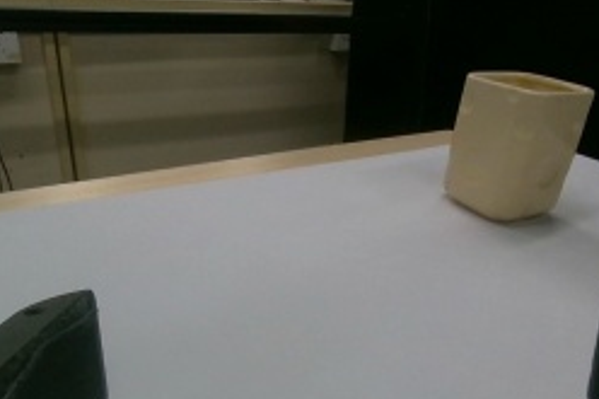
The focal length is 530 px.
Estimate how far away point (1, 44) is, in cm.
119.9
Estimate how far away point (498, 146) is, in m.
0.42
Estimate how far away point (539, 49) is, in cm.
109.0
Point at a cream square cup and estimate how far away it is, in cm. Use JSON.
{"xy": [522, 110], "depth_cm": 39.4}
